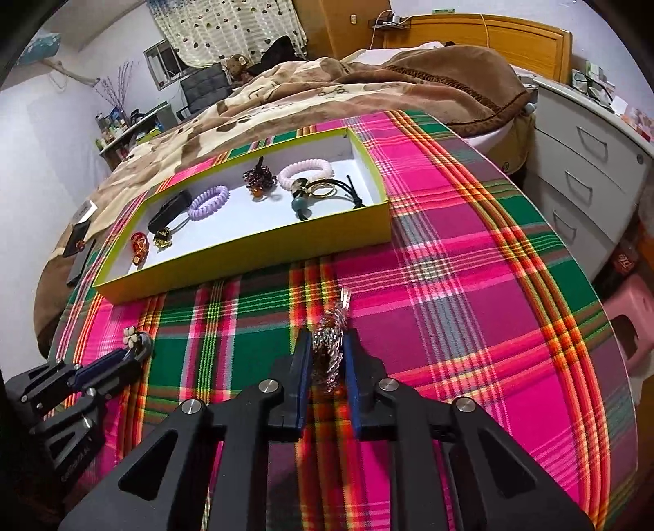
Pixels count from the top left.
**please estimate depth for the point at (209,146)
Options: 62.1 cm | 32.2 cm**
62.1 cm

**Estimate how far from the lens the point at (179,281) is.
Options: 35.9 cm | 73.8 cm | 151.6 cm | 17.5 cm**
17.5 cm

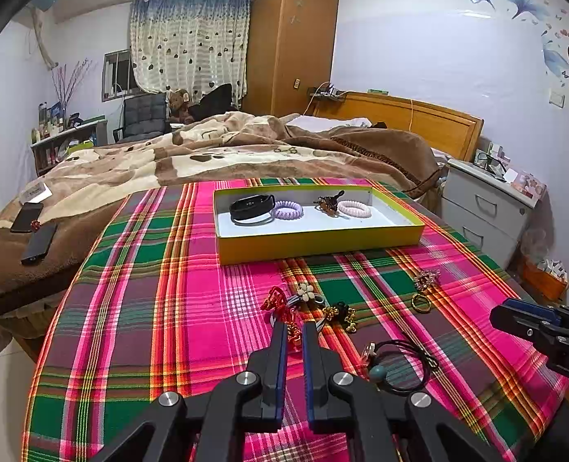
**please estimate depth for the point at (297,225)
Options: 16.8 cm | 34.7 cm | 24.2 cm**
34.7 cm

**Estimate how far from the lens the point at (140,243) is.
Options: 14.3 cm | 7.1 cm | 57.1 cm | 28.6 cm**
28.6 cm

